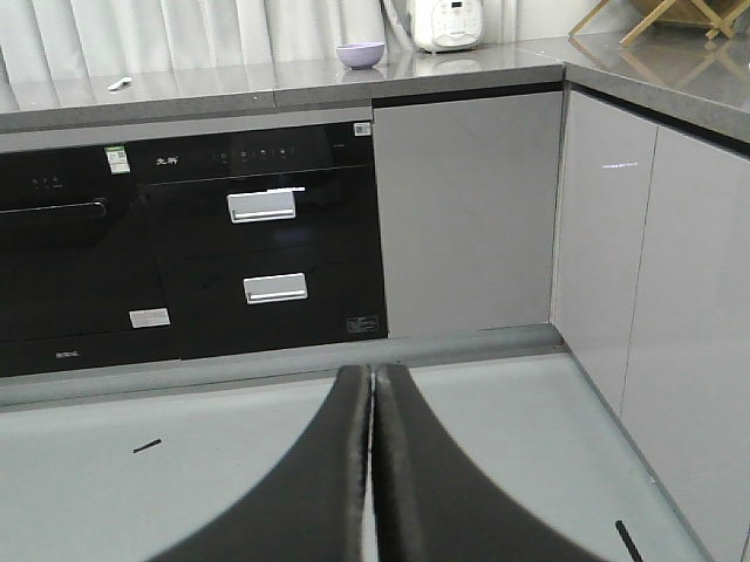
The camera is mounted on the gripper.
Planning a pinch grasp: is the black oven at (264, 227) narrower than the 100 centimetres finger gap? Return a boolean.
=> true
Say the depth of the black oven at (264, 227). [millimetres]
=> 1520 millimetres
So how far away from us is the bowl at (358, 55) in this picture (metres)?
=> 1.537 metres
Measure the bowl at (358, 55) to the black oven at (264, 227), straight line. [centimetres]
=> 51.1 centimetres
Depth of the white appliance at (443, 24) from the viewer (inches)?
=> 67.8 inches
